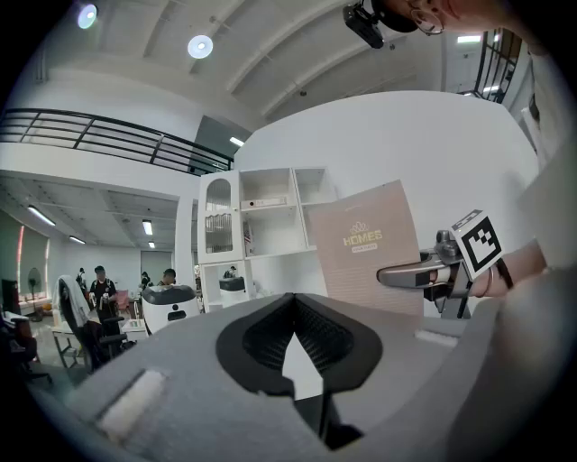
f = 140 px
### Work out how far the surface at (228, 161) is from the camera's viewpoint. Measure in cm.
269 centimetres

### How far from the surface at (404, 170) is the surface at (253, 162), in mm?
2015 millimetres

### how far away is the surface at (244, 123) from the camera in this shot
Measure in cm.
312 centimetres

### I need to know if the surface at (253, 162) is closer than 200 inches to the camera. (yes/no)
Yes

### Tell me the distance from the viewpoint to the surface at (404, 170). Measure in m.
0.71 metres

